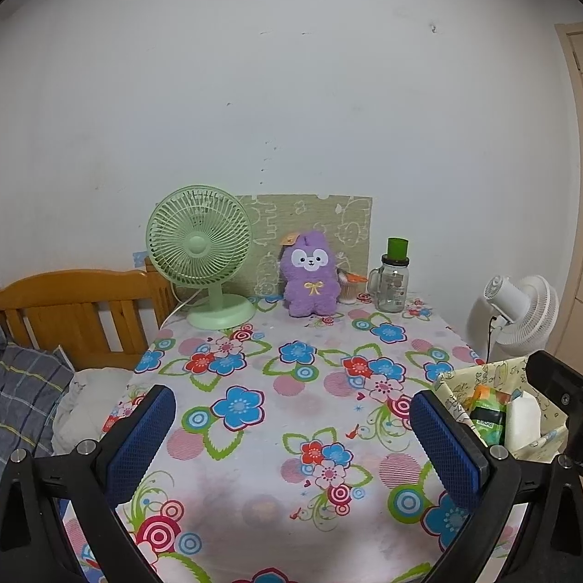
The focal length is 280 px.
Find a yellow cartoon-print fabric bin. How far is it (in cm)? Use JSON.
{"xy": [503, 376], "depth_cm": 33.5}
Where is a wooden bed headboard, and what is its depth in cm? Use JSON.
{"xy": [59, 302], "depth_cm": 72.0}
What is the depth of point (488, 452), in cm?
6.3
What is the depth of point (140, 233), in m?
0.701
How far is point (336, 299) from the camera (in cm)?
76.7
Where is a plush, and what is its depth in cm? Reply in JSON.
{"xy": [306, 262], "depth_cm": 68.4}
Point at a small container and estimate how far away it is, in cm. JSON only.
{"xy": [388, 281], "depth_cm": 67.7}
